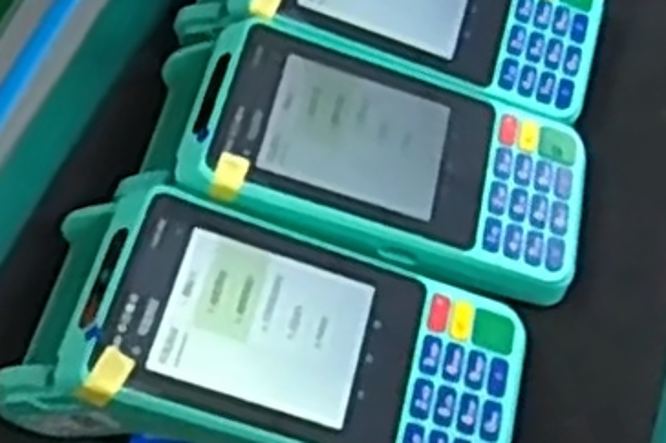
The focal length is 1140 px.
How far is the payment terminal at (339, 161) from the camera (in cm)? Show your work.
Edge pixels: (164, 83), (581, 222)
True size ≈ 16.8 cm
Size in the image = sqrt((581 - 164)^2 + (222 - 83)^2) = 440 px
Distance from the camera = focal length * true size / size in the image = 1140 * 16.8 / 440 = 43.5 cm
